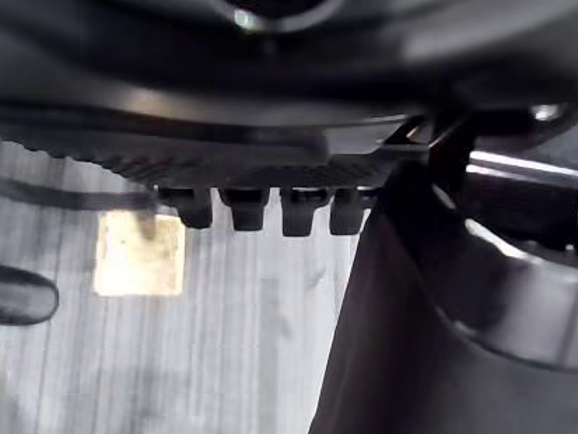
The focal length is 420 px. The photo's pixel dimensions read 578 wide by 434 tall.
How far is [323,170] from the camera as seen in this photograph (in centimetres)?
8.5

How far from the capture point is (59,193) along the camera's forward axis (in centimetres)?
57.4

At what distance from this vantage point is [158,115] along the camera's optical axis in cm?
5.9

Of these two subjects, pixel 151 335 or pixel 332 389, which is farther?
pixel 151 335

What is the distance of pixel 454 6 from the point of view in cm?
4.8

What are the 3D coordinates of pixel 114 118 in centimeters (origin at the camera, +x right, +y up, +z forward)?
(-2.5, 1.4, 5.9)

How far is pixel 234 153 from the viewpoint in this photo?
70mm

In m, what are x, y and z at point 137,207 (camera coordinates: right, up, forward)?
(-0.222, 0.012, 0.606)

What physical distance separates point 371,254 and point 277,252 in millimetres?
610

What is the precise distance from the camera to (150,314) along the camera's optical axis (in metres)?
0.586

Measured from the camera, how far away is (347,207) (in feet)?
0.433

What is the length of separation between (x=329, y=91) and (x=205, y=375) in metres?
0.611

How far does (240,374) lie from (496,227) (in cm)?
61.5

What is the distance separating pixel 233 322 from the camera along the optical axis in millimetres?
626

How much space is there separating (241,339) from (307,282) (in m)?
0.144

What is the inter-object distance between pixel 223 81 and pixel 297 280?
2.088 feet

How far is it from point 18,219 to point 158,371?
281mm

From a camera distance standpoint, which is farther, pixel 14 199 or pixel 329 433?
pixel 14 199

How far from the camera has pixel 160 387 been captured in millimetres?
570

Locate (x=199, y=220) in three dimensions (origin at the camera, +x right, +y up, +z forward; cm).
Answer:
(-3.2, -0.2, 14.5)

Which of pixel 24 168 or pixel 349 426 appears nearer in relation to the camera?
pixel 349 426
